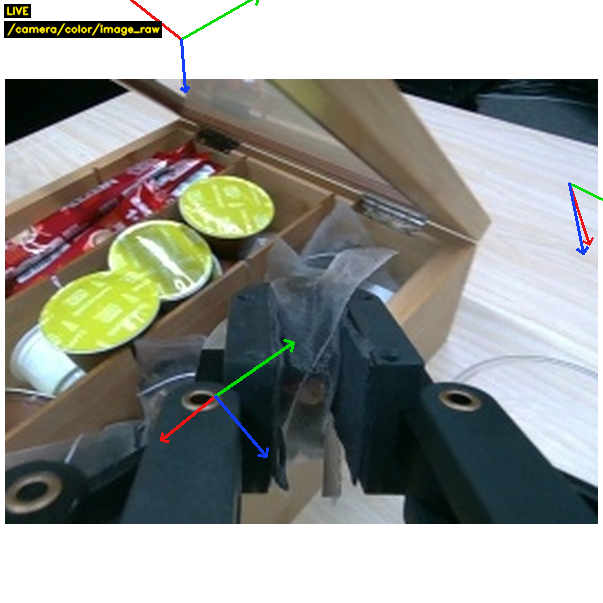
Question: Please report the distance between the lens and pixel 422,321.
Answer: About 23.1 centimeters.

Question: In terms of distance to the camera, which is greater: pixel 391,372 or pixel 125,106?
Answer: Looks like pixel 125,106.

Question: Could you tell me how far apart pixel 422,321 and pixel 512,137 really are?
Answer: About 31.6 centimeters.

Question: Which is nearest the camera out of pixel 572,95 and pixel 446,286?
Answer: Should be pixel 446,286.

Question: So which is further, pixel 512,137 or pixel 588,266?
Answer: Pixel 512,137 is deeper.

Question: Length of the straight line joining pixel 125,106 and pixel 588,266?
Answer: They're about 48.0 centimeters apart.

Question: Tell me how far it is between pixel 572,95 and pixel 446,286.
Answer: I get 213.2 centimeters.

